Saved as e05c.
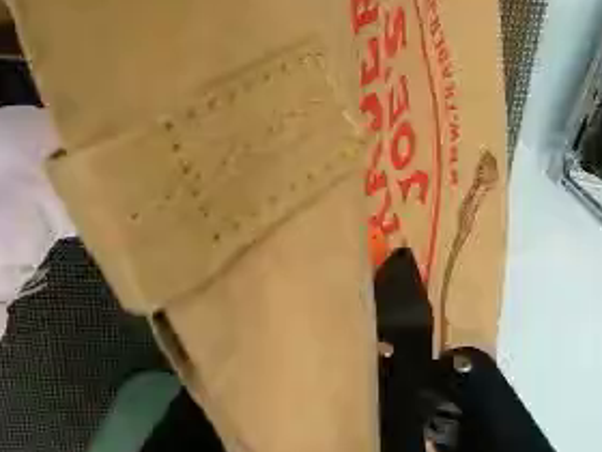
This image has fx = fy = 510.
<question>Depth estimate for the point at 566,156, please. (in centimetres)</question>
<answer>From where the picture was taken, the point at 566,156 is about 98.1 centimeters away.</answer>
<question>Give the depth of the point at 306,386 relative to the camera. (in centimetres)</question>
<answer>The point at 306,386 is at a depth of 10.3 centimeters.</answer>
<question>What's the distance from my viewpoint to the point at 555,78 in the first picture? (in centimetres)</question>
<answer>The point at 555,78 in the first picture sits 96.6 centimeters from the camera.</answer>
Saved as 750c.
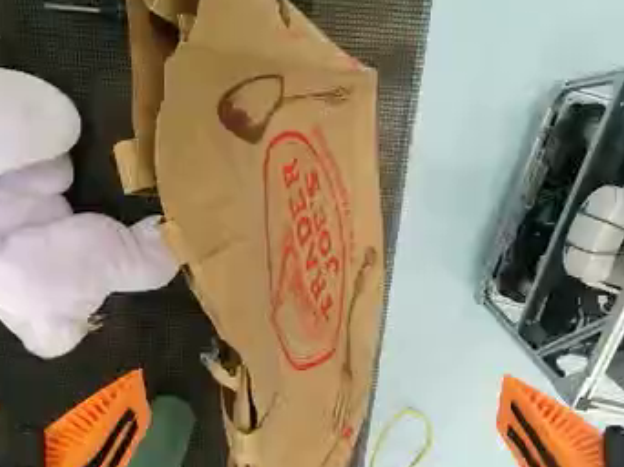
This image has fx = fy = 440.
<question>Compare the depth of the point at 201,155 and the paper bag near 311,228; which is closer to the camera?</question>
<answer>Checking the point at 201,155 against the paper bag near 311,228, the one with less depth is the point at 201,155.</answer>
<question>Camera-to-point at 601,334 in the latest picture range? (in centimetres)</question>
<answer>The point at 601,334 in the latest picture sits 64.3 centimeters from the camera.</answer>
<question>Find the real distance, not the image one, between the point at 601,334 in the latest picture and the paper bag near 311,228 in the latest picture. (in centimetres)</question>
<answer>The point at 601,334 in the latest picture and the paper bag near 311,228 in the latest picture sit about 55.0 centimeters from each other.</answer>
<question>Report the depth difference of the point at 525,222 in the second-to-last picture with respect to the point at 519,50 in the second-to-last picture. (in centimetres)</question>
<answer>Subtracting the depth of the point at 519,50 in the second-to-last picture from that of the point at 525,222 in the second-to-last picture gives 78.9 centimeters.</answer>
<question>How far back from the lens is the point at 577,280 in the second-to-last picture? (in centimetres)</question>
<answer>As far as I can tell, the point at 577,280 in the second-to-last picture is 119.2 centimeters from the camera.</answer>
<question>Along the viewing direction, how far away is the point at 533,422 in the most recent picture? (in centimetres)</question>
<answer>The distance between the camera and the point at 533,422 in the most recent picture comes out to 14.2 centimeters.</answer>
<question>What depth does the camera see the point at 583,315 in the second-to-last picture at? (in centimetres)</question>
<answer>Relative to the camera, the point at 583,315 in the second-to-last picture sits at a depth of 123.9 centimeters.</answer>
